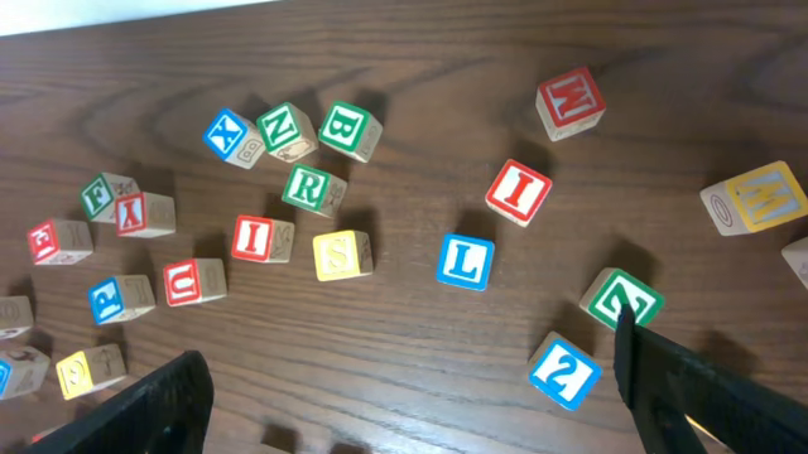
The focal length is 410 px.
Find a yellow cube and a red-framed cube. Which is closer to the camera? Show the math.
Yellow cube: at (344, 257), depth ≈ 26.8 cm
Red-framed cube: at (520, 188), depth ≈ 24.3 cm
Comparison: 24.3 < 26.8
Closer to the camera: red-framed cube
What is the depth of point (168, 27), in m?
0.365
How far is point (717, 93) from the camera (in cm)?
24.8
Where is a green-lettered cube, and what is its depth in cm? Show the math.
Position in the image: (351, 128)
Opposite edges: (326, 118), (377, 143)
Size in pixels = √((377 − 326)² + (143 − 118)²) = 57 px
Physical size ≈ 3.9 cm
Depth = focal length × physical size ÷ size in pixels = 410 × 3.9 ÷ 57 = 28.1 cm
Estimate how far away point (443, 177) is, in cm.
28.7
